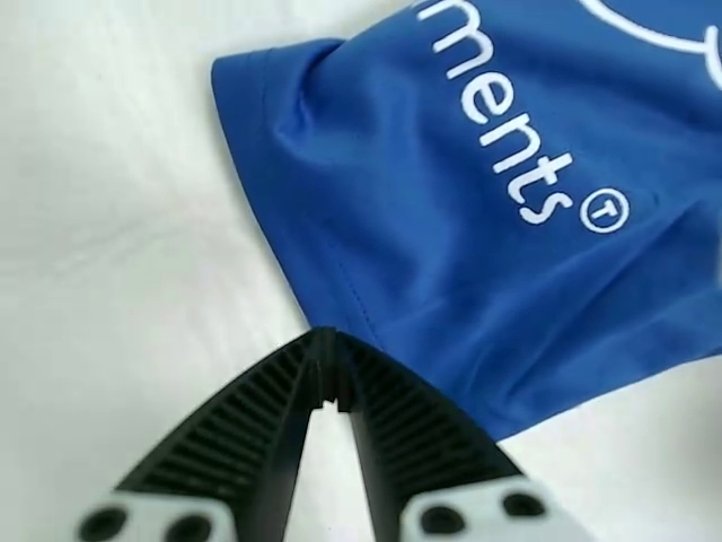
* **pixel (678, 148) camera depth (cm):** 14.5
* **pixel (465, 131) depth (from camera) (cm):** 14.6
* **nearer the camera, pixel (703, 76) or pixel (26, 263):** pixel (703, 76)
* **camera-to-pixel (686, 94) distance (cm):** 14.1
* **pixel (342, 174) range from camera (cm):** 14.9
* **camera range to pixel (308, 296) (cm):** 17.0
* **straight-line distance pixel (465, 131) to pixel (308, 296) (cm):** 7.2
